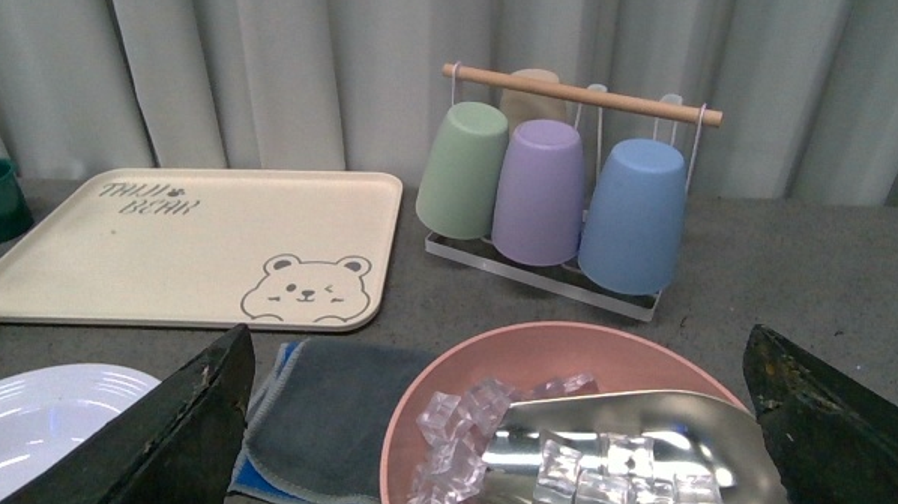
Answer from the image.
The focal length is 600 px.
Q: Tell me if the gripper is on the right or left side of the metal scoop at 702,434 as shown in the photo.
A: left
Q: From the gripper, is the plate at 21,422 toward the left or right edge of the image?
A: left
